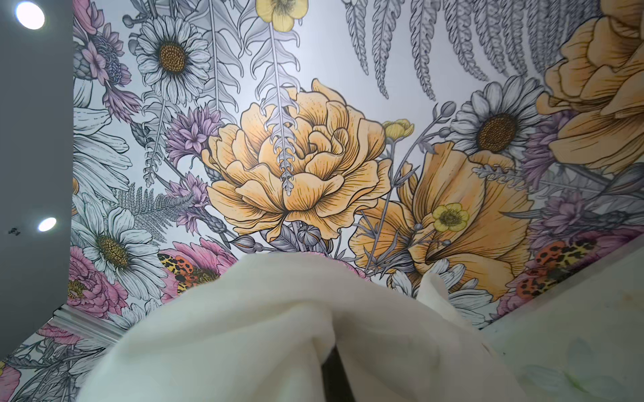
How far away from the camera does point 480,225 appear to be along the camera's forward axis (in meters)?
0.411

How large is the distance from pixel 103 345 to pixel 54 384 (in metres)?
0.115

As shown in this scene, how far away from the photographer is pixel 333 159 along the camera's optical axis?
1.291ft

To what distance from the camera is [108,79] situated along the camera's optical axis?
0.385 m

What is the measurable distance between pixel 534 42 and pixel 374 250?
368 millimetres

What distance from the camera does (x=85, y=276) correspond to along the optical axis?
2.090ft

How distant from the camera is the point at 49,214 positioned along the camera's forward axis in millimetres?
534

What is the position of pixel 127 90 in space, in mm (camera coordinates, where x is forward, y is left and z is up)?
(389, 325, 198)

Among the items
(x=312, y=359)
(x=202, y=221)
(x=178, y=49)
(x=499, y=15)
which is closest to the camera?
(x=312, y=359)

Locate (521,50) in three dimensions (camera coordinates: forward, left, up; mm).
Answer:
(293, -267, 198)

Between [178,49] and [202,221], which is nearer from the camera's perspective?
[178,49]

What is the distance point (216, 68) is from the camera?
0.352m

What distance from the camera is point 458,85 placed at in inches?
12.56

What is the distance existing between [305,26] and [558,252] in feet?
1.859

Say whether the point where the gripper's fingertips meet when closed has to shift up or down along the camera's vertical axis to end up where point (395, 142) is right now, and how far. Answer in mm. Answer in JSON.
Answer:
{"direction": "up", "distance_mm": 156}

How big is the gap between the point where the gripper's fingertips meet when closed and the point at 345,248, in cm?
39.0

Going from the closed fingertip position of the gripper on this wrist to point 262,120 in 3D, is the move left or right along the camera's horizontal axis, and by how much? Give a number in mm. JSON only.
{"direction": "left", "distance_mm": 89}

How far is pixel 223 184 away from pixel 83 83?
28.0cm

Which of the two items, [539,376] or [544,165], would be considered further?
[539,376]

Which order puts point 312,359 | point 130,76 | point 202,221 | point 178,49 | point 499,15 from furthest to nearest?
point 202,221 → point 130,76 → point 178,49 → point 499,15 → point 312,359

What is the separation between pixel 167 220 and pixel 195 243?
3.03 inches

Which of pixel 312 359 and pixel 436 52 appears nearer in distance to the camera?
pixel 312 359

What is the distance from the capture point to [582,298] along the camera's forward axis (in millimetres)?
390

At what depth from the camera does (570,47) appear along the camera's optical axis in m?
0.285

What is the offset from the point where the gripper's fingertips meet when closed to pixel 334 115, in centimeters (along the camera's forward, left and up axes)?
(26.6, -3.1, 19.5)

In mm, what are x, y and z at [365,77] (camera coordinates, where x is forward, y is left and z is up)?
(330, -72, 186)

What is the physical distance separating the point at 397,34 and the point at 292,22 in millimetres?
145
